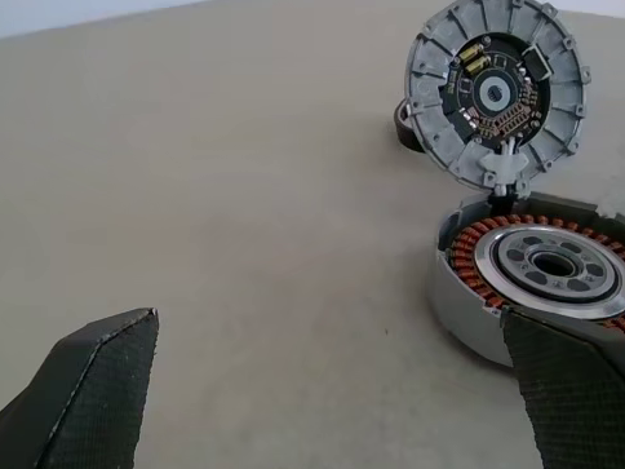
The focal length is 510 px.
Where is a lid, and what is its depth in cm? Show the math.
Pixel: (497, 79)
Edge pixels: (434, 16), (560, 158)
Size in the image = √((560 − 434)² + (158 − 16)²) = 190 px
Actual size ≈ 8.7 cm
Distance from the camera = focal length × actual size ÷ size in the image = 510 × 8.7 ÷ 190 = 23.4 cm
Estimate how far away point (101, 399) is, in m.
0.075
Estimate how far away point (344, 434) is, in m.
0.169
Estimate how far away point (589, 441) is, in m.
0.075
